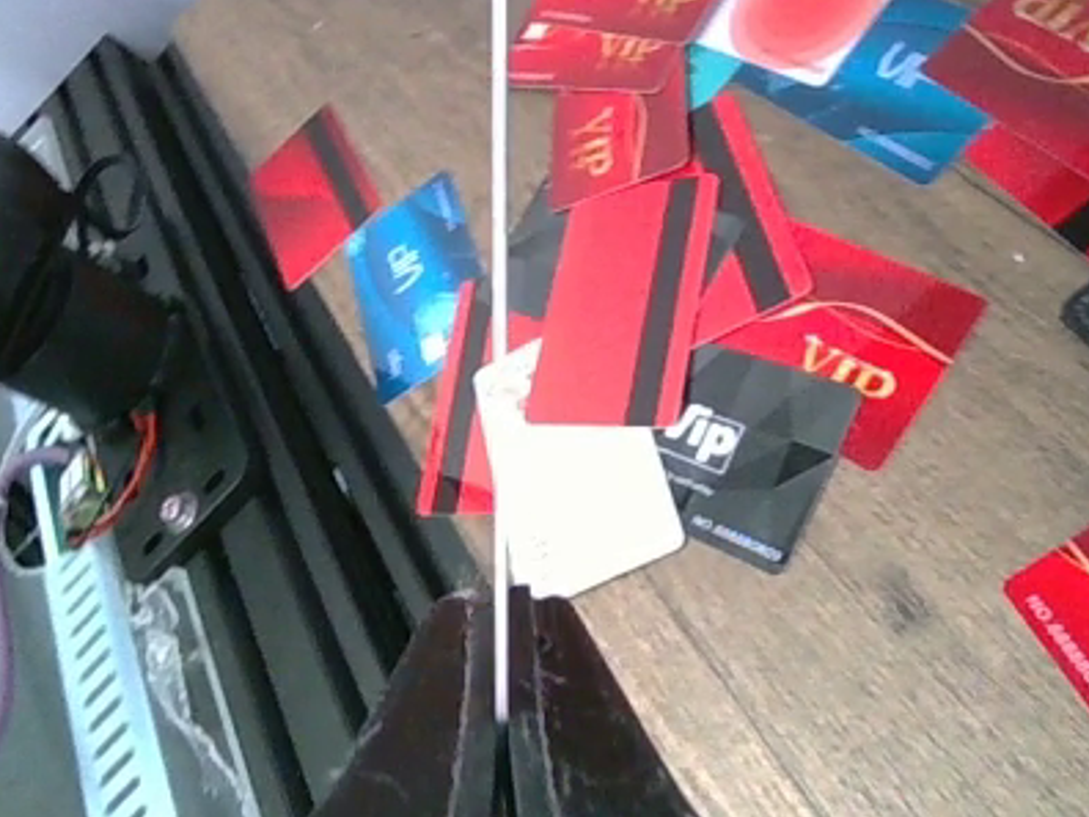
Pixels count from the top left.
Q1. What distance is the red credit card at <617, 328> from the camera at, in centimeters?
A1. From the lens, the red credit card at <617, 328> is about 33.4 centimetres away.

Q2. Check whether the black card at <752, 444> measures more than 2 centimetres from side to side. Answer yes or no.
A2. Yes

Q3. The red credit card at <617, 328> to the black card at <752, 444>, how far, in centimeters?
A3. The real-world distance between the red credit card at <617, 328> and the black card at <752, 444> is approximately 6.0 centimetres.

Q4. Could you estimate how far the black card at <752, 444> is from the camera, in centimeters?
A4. The black card at <752, 444> is at a depth of 29.2 centimetres.

